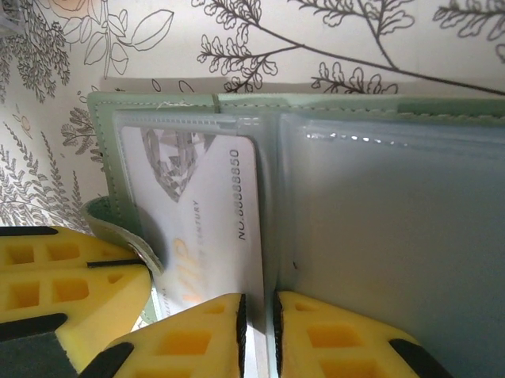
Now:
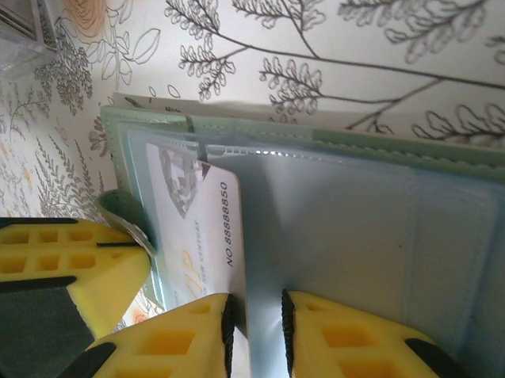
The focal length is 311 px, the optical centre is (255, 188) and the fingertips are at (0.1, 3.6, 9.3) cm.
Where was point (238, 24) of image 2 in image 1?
[288, 16]
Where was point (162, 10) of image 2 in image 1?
out of view
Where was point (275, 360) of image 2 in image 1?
out of view
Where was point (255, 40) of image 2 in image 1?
[310, 38]
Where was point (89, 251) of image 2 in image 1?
[77, 274]
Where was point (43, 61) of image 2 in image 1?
[1, 34]
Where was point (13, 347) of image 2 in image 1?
out of view
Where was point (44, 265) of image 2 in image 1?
[20, 298]
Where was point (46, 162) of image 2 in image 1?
out of view
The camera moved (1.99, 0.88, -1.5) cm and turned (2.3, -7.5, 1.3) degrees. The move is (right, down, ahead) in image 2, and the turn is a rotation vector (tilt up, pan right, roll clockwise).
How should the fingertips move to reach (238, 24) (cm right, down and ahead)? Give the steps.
In image 1: (288, 16)
Lens distortion: small
Without the rotation = (288, 16) rotated by (-2.3, 7.5, -1.3) degrees = (325, 27)
Parallax in x = 325 - 238 = 87 px
Pixels from centre = 325 - 255 = 70 px
Depth = (focal length × move right - pixels from centre × move ahead) / parallax = (311 × 1.99 - 70 × (-1.5)) / 87 = (618.89 - (-105)) / 87 = 723.89 / 87 = 8.3 cm
Right of the camera = (x - centre x) × depth / focal length = (238 - 255) × 8.3 / 311 = -0.5 cm
Down from the camera = (y - centre y) × depth / focal length = (24 - 188) × 8.3 / 311 = -4.4 cm
From the fingertips = (right, down, depth) - fingertips = (-0.5, -4.4, 8.3) - (0.1, 3.6, 9.3) = (-0.6, -8.0, -1.0) cm
Between the fingers? no
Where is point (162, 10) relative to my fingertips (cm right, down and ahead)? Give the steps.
In image 1: out of view, so can't triangulate
Depth ≈ 10.0 cm
Right of the camera = (x - centre x) × depth / focal length = (162 - 255) × 10.0 / 311 = -3.0 cm
Down from the camera = (y - centre y) × depth / focal length = (10 - 188) × 10.0 / 311 = -5.7 cm
From the fingertips = (right, down, depth) - fingertips = (-3.0, -5.7, 10.0) - (0.1, 3.6, 9.3) = (-3.1, -9.3, 0.7) cm
Between the fingers? no
